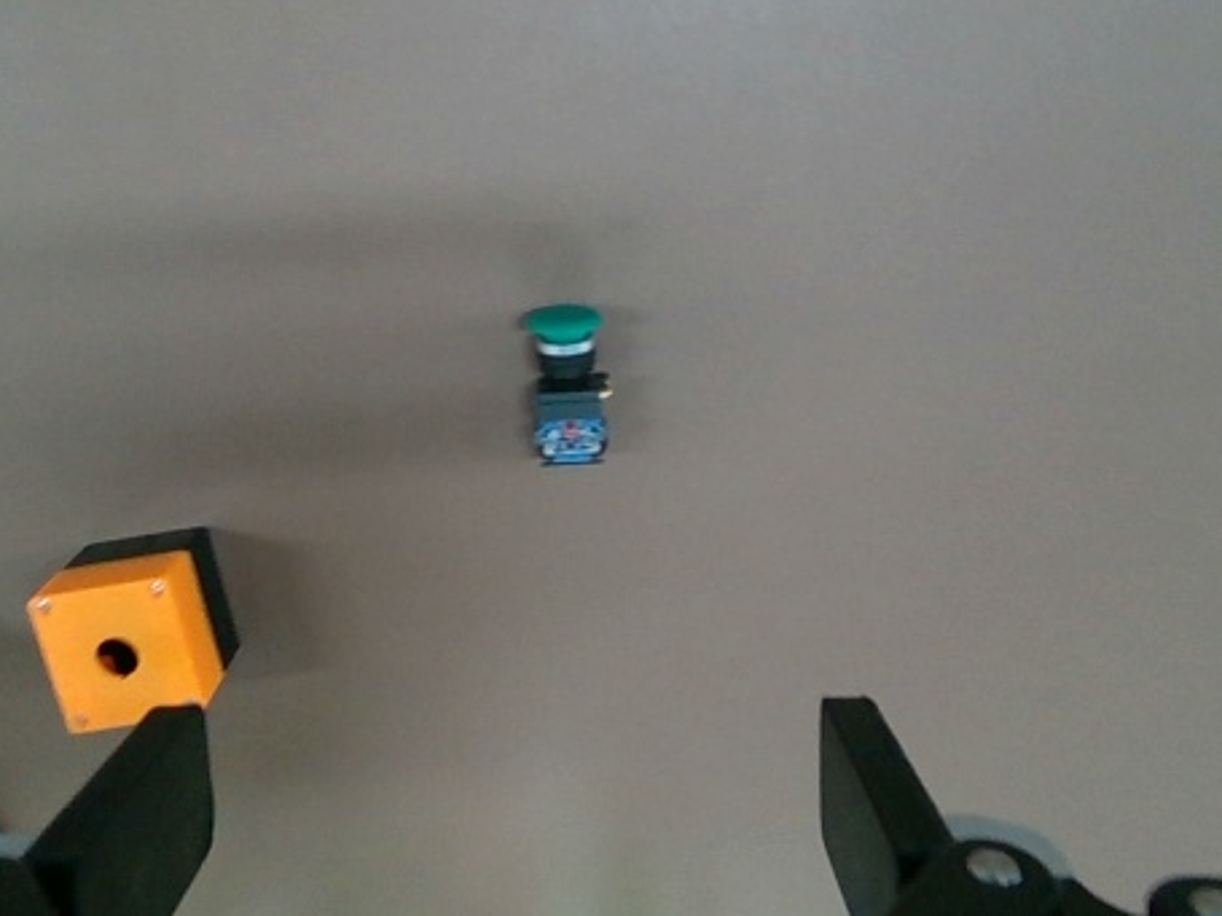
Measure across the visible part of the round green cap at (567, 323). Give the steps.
True size ~ 3.9 cm
Endpoints: (527, 323), (602, 323)
Apparent size = 602 - 527 = 75 px
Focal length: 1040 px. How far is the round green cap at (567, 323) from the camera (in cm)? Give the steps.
Depth = focal length * true size / apparent size = 1040 * 3.9 / 75 = 54.1 cm
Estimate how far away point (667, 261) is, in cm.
54.3
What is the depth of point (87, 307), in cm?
54.3
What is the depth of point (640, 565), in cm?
58.6
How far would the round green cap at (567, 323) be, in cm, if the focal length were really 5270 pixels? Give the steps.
Depth = focal length * true size / apparent size = 5270 * 3.9 / 75 = 274.0 cm
